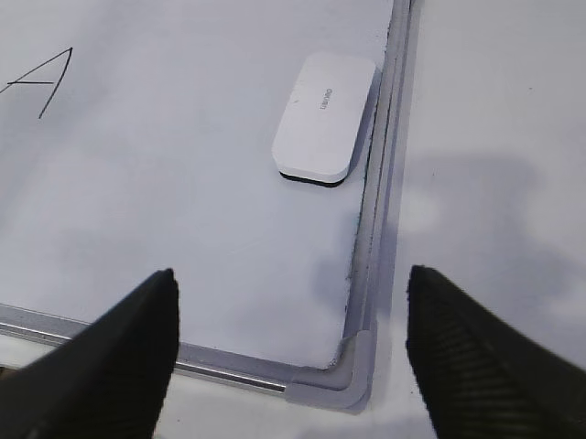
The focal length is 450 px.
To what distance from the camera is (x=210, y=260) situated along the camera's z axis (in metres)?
0.33

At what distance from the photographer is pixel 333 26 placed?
0.47 m

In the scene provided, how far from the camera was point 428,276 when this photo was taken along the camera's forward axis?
0.356 feet

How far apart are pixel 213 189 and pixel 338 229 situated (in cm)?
10.8

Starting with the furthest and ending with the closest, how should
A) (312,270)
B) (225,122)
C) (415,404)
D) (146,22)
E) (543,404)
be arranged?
1. (146,22)
2. (225,122)
3. (312,270)
4. (415,404)
5. (543,404)

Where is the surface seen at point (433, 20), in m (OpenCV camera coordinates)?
(0.144, -0.190, 0.470)

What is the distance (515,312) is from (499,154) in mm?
136

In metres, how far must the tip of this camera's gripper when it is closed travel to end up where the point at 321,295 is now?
0.19

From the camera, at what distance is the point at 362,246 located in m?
0.33

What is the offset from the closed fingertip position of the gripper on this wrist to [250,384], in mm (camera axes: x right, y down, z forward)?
(-26, 85, 154)

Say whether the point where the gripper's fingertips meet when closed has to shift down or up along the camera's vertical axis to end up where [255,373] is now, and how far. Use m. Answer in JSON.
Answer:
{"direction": "down", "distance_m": 0.080}

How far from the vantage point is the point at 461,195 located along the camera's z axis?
35.5cm

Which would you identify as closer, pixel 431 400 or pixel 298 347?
pixel 431 400

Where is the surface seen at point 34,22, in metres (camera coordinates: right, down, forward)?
(-0.293, -0.203, 0.508)

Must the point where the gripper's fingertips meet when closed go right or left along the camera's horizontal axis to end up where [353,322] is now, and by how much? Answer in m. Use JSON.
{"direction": "right", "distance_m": 0.040}

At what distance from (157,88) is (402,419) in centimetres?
35.2

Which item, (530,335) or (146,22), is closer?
(530,335)

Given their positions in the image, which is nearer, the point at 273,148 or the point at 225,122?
the point at 273,148

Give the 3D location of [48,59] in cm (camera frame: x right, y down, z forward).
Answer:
(-25.6, -14.9, 47.0)

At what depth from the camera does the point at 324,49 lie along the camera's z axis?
450 millimetres

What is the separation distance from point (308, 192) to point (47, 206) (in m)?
0.21

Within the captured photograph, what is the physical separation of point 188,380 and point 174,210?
130mm

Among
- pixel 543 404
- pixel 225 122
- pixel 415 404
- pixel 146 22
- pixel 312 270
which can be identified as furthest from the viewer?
pixel 146 22

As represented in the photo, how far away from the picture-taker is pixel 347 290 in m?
0.31

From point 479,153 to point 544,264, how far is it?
0.10 m

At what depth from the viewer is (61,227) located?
358 millimetres

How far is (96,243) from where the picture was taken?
348 mm
